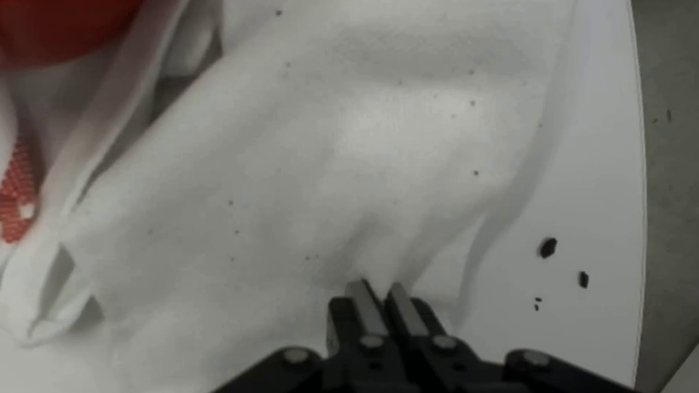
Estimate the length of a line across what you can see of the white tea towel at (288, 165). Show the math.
Actual size ≈ 15.6 cm
Edges: (67, 246), (551, 71)
Size in pixels = √((551 − 67)² + (246 − 71)²) = 515 px
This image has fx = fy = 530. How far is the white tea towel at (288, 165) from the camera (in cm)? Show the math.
Distance from the camera = focal length × actual size / size in pixels = 530 × 15.6 / 515 = 16.1 cm
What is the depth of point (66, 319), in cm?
17.2
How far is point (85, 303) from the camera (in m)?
0.173
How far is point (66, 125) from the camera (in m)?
0.163
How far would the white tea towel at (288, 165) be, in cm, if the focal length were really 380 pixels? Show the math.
Distance from the camera = focal length × actual size / size in pixels = 380 × 15.6 / 515 = 11.5 cm
